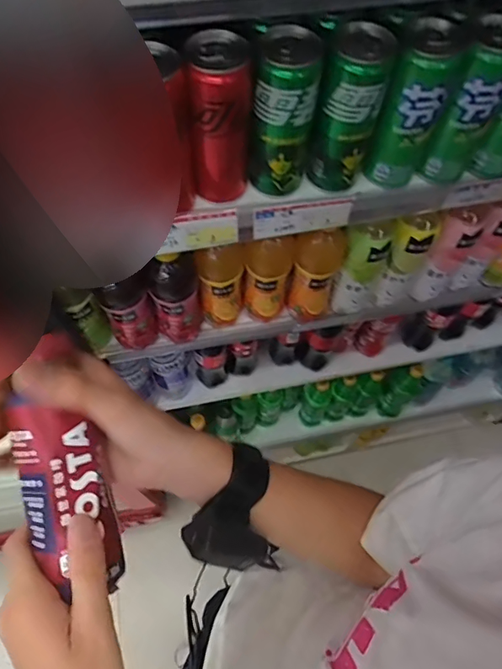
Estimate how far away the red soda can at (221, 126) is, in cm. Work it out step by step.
Opposite edges: (215, 29), (231, 200)
Actual span ≈ 15.9 cm
Span in the image = √((231 - 215)² + (200 - 29)²) = 172 px
Focal length ≈ 480 px
Depth = focal length × actual span / span in the image = 480 × 15.9 / 172 = 44.4 cm
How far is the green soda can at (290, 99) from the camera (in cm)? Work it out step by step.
Opposite edges: (292, 24), (278, 196)
Actual span ≈ 16.1 cm
Span in the image = √((292 - 278)² + (196 - 24)²) = 173 px
Depth = focal length × actual span / span in the image = 480 × 16.1 / 173 = 44.7 cm
